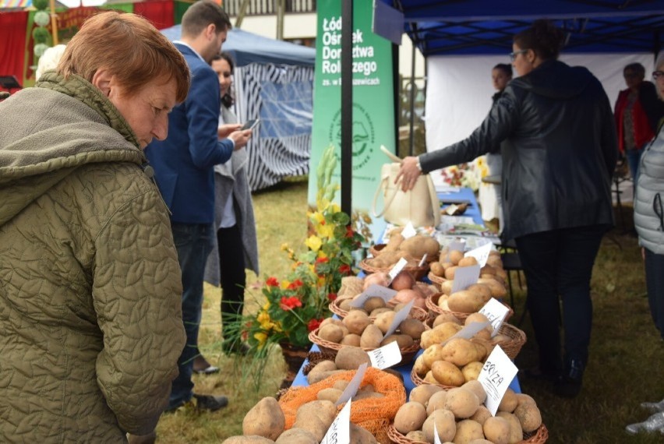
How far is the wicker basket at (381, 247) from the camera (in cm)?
321.6
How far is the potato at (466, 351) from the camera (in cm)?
173.9
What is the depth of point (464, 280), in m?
2.291
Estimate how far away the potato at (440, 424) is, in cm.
143.4
